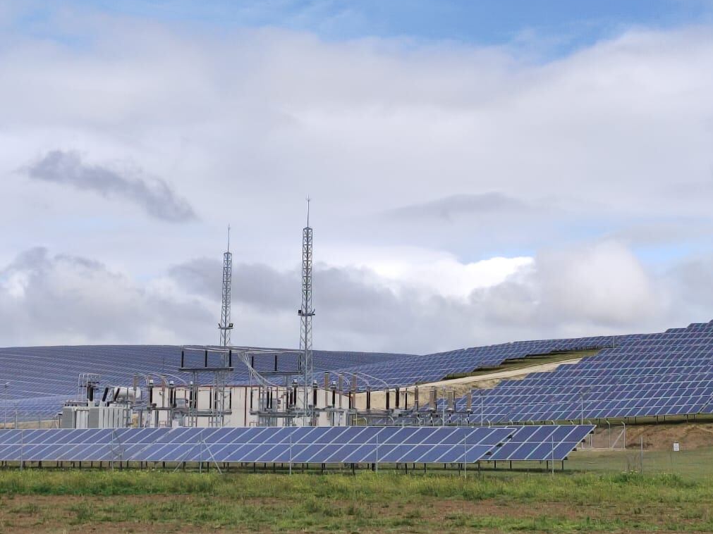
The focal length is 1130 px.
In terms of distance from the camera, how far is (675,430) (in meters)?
68.4

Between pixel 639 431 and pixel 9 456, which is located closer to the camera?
pixel 9 456

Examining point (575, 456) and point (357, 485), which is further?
point (575, 456)

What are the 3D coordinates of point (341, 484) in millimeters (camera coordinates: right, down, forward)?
(-542, 7973, 41168)

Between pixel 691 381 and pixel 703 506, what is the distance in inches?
1736

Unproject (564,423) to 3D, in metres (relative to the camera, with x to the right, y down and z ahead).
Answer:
(13.01, 9.78, 70.31)

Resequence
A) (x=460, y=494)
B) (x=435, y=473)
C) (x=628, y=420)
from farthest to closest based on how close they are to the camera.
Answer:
(x=628, y=420) → (x=435, y=473) → (x=460, y=494)

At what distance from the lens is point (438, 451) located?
48.2 m

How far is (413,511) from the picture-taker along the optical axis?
1317 inches

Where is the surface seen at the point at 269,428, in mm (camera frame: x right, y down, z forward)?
(-4182, 7747, 53813)

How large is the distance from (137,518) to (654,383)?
52.5 m

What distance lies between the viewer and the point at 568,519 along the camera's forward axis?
3100 cm

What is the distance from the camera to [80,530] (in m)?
29.3

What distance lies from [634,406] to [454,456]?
89.2ft

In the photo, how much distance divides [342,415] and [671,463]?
20.4 metres

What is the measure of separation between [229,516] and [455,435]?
780 inches

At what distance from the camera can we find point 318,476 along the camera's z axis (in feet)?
149

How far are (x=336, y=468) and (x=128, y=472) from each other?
10307mm

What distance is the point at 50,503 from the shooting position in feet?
123

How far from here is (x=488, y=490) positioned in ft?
128

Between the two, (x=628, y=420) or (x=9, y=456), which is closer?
(x=9, y=456)

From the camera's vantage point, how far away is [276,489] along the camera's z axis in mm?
40395

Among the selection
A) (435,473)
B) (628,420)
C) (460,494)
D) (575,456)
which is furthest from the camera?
(628,420)
